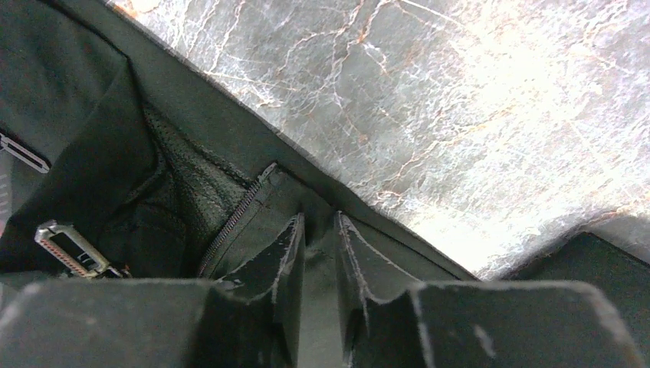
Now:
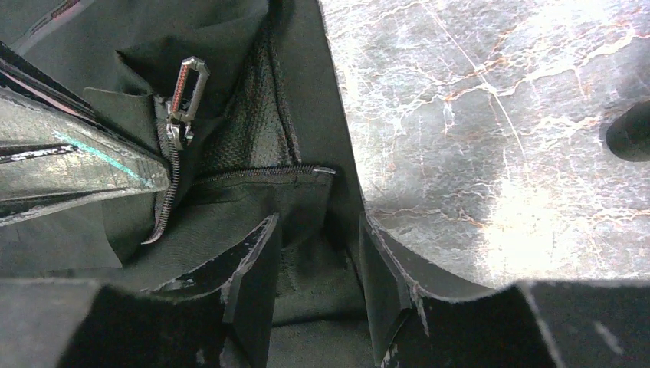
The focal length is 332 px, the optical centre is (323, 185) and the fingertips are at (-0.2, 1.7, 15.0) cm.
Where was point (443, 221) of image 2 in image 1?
[447, 148]
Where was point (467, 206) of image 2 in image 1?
[458, 119]
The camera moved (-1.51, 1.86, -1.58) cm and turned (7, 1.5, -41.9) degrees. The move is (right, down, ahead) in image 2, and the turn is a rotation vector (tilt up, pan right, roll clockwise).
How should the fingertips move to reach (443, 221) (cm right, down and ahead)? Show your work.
Same point in image 1: (447, 148)
Lens distortion: small
Without the rotation = (447, 148) rotated by (-7, -1.5, 41.9) degrees = (418, 274)
Parallax in y = 274 - 221 = 53 px
Pixels from centre = 274 - 185 = 89 px
Depth = (focal length · move down - pixels from centre · move ahead) / parallax = (332 · 1.86 - 89 · (-1.58)) / 53 = (617.52 - (-140.62)) / 53 = 758.14 / 53 = 14.3 cm
Right of the camera = (x - centre x) · depth / focal length = (443 - 323) · 14.3 / 332 = 5.2 cm
Down from the camera = (y - centre y) · depth / focal length = (221 - 185) · 14.3 / 332 = 1.6 cm
Offset = (right, down, depth) - fingertips = (5.2, 1.6, 14.3) - (-0.2, 1.7, 15.0) = (5.4, -0.1, -0.7) cm
Would the fingertips close on that exact spot? no
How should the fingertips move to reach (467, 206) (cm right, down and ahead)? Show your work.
Same point in image 1: (458, 119)
Lens distortion: small
Without the rotation = (458, 119) rotated by (-7, -1.5, 41.9) degrees = (444, 260)
Parallax in y = 260 - 206 = 54 px
Pixels from centre = 260 - 185 = 75 px
Depth = (focal length · move down - pixels from centre · move ahead) / parallax = (332 · 1.86 - 75 · (-1.58)) / 54 = (617.52 - (-118.5)) / 54 = 736.02 / 54 = 13.6 cm
Right of the camera = (x - centre x) · depth / focal length = (467 - 323) · 13.6 / 332 = 5.9 cm
Down from the camera = (y - centre y) · depth / focal length = (206 - 185) · 13.6 / 332 = 0.9 cm
Offset = (right, down, depth) - fingertips = (5.9, 0.9, 13.6) - (-0.2, 1.7, 15.0) = (6.1, -0.8, -1.4) cm
Would the fingertips close on that exact spot? no
